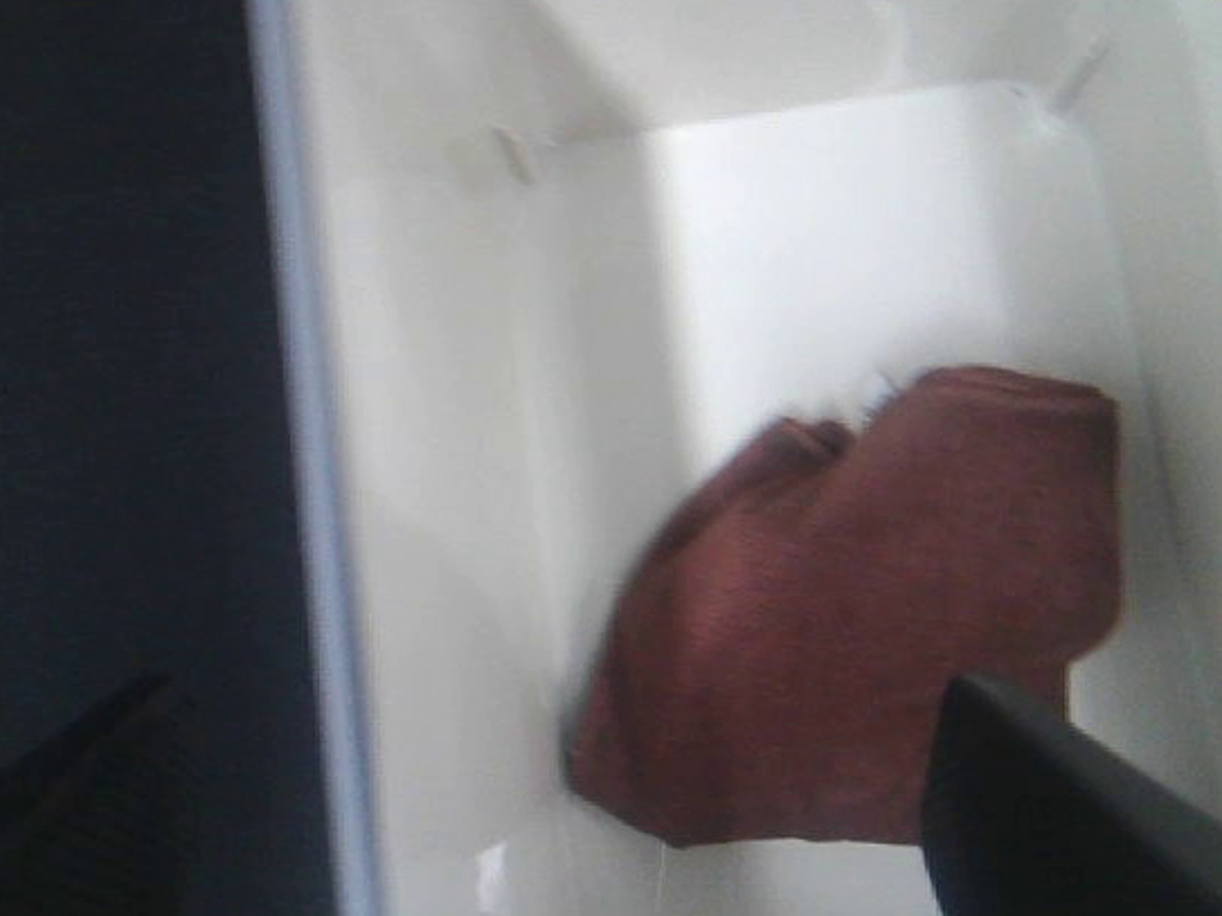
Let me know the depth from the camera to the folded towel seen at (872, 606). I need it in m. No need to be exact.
Looks like 0.38 m.
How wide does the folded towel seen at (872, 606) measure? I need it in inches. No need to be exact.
I'd put it at 7 in.
